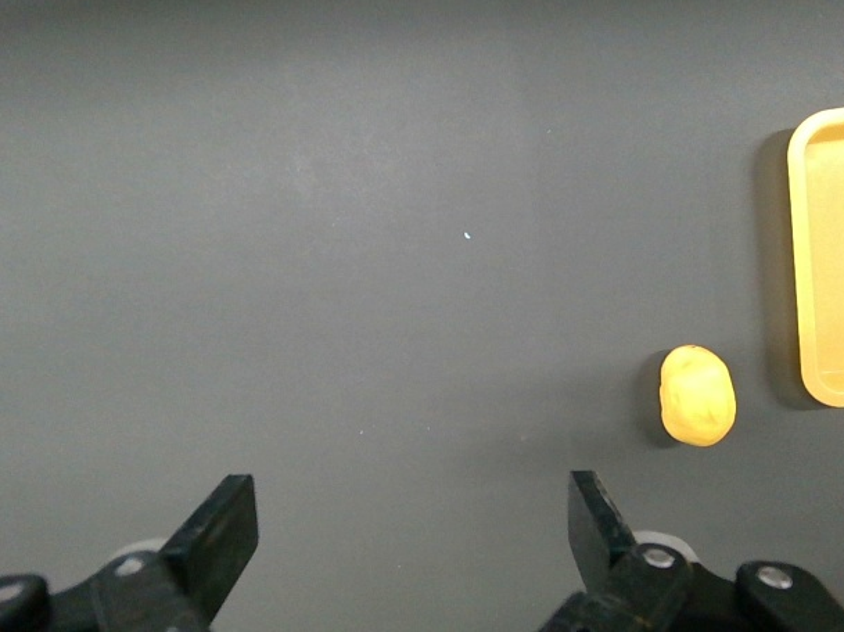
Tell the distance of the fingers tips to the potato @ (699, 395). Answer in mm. Roughly 375 mm.
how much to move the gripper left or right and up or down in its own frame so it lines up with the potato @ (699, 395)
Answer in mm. 227 mm to the right, then 42 mm down.
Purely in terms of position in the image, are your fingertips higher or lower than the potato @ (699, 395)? Lower.
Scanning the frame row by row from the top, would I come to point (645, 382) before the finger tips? Yes.
